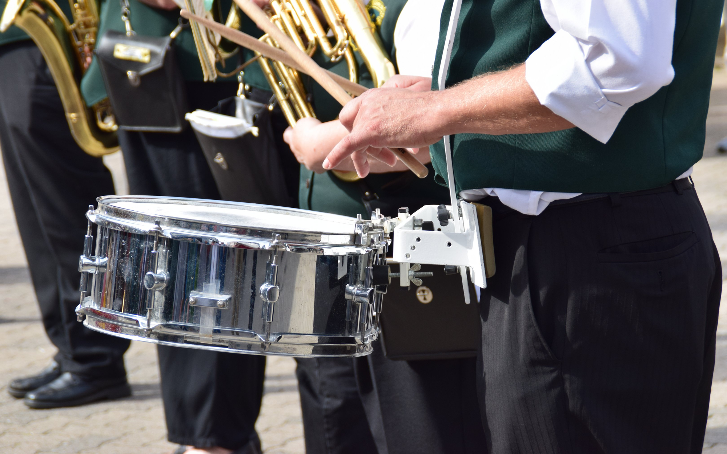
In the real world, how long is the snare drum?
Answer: About 0.36 metres.
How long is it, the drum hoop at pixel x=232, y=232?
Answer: 0.35 metres.
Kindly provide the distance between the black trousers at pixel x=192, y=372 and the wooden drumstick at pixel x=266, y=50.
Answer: ~0.81 metres
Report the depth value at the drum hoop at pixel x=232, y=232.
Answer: 1.37 metres from the camera.
